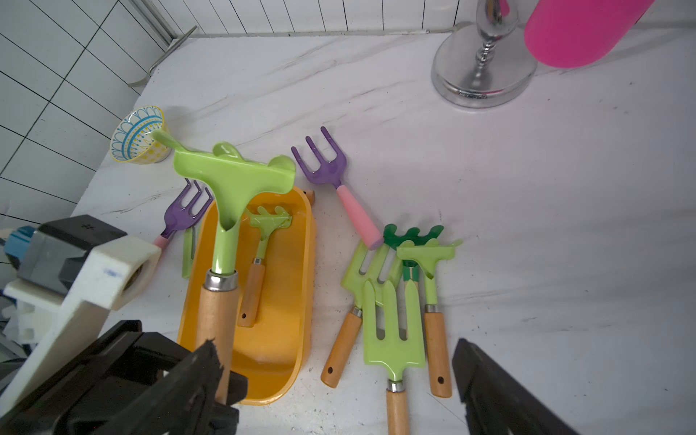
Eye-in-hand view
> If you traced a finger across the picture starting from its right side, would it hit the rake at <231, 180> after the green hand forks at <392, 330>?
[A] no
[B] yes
[B] yes
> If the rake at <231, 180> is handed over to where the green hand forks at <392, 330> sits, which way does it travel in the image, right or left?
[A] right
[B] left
[A] right
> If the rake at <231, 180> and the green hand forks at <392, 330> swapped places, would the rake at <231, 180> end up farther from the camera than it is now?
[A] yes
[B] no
[A] yes
